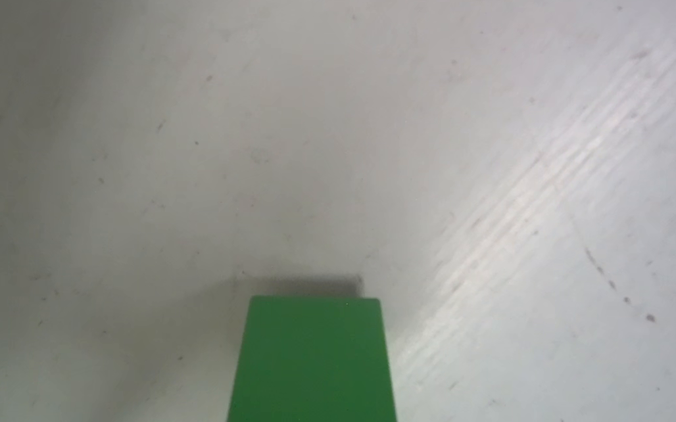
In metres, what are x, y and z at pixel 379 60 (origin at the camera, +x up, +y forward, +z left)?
(0.031, 0.098, -0.009)

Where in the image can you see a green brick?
[311,380]

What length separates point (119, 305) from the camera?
0.389ft

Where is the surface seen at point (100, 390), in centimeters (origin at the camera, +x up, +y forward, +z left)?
(-4.9, 12.7, 6.9)

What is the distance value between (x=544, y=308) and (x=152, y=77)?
0.110 m

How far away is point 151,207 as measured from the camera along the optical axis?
0.362ft

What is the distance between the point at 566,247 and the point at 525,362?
0.031m

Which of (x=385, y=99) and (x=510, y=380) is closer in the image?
(x=385, y=99)

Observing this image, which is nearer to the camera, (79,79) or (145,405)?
(79,79)

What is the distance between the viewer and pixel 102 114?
0.104 meters

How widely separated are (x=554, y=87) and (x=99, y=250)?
0.117m

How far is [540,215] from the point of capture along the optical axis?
0.355 feet

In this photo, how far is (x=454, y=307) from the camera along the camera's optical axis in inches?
4.56

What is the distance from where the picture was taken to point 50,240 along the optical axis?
0.372 feet

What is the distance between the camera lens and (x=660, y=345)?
117 mm

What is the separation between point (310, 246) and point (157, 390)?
6.2 cm

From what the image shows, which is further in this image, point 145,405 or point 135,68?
point 145,405

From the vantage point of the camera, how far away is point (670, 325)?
4.55 inches
